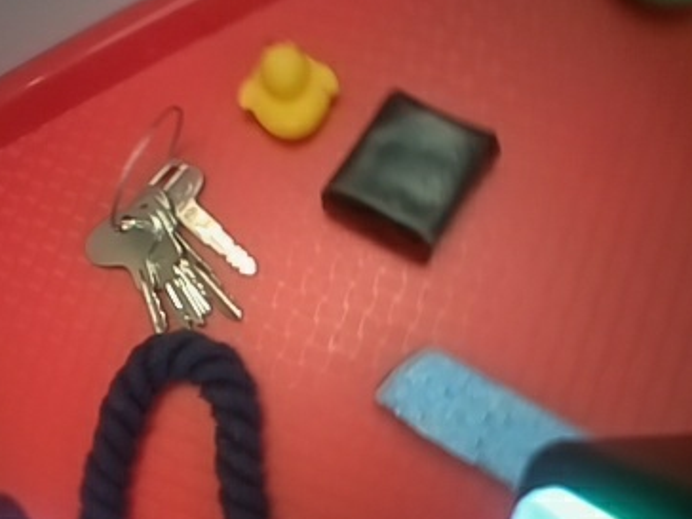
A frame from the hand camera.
the duck how wide
Tell me briefly.
Answer: Approximately 30 mm.
Looking at this photo, what's the depth of the tray? Answer in a sentence.
Answer: The tray sits about 215 mm away.
Tell me the distance between the camera and the duck. Answer in a sentence.
Answer: I'd estimate 223 mm.
